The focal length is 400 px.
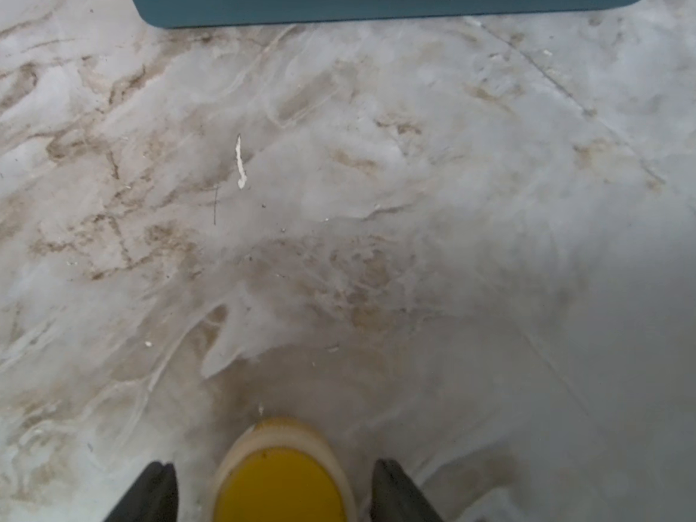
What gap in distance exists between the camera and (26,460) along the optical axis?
4.19 inches

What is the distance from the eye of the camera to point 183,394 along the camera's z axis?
0.118 meters

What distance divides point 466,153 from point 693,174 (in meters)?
0.074

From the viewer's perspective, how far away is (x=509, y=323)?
137 mm

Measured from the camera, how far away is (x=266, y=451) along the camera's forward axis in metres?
0.094

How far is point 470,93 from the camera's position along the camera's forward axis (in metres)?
0.155

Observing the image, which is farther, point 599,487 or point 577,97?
point 577,97

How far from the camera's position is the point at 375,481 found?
0.098 metres

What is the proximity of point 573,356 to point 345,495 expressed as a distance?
0.083 metres

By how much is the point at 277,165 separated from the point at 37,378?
0.101 metres

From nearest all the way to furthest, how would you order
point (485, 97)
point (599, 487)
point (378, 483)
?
point (378, 483), point (599, 487), point (485, 97)

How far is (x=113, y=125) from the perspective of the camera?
0.437ft

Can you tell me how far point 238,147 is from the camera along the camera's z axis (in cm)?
13.8

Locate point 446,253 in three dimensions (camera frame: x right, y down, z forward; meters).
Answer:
(0.031, -0.002, 0.140)

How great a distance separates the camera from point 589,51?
165mm

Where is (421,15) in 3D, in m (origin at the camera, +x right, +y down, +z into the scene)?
(0.026, -0.086, 0.157)

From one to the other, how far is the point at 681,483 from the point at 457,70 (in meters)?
0.136

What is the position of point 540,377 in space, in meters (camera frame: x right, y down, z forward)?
(0.056, 0.033, 0.135)

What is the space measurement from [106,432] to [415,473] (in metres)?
0.093

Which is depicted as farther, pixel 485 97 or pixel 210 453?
pixel 485 97

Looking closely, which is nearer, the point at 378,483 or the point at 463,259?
the point at 378,483

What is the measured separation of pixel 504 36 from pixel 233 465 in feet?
0.540

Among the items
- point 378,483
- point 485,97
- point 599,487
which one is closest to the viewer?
point 378,483
